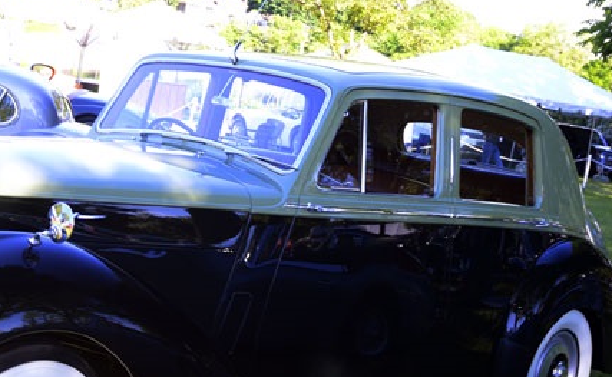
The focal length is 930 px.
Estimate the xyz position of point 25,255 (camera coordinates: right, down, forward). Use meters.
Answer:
(-0.88, 0.21, 2.87)

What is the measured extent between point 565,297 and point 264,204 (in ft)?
6.62

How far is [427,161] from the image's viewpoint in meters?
4.31

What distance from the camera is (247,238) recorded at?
359 centimetres

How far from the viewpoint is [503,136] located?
187 inches

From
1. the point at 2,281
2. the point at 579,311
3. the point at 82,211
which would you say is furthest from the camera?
the point at 579,311

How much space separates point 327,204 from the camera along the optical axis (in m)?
3.82

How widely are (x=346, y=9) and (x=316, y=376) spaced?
28.5 meters

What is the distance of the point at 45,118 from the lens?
8.96m

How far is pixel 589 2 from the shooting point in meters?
21.3

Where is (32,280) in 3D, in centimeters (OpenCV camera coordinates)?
(-84, 28, 283)

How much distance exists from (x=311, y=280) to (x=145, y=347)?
92 cm

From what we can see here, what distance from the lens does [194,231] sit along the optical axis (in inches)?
137

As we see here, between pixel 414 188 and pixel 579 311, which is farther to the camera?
pixel 579 311

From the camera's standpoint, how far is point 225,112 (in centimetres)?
413

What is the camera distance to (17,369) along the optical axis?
2.83 metres

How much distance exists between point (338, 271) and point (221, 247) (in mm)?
571

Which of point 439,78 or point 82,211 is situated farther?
point 439,78

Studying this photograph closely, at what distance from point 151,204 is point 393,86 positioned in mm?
1308

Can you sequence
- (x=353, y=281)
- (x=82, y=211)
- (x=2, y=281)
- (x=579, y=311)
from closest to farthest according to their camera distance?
(x=2, y=281)
(x=82, y=211)
(x=353, y=281)
(x=579, y=311)

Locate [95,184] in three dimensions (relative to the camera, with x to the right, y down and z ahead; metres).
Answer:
(-0.77, -0.02, 3.36)

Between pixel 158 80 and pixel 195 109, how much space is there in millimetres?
359

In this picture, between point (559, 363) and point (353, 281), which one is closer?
point (353, 281)
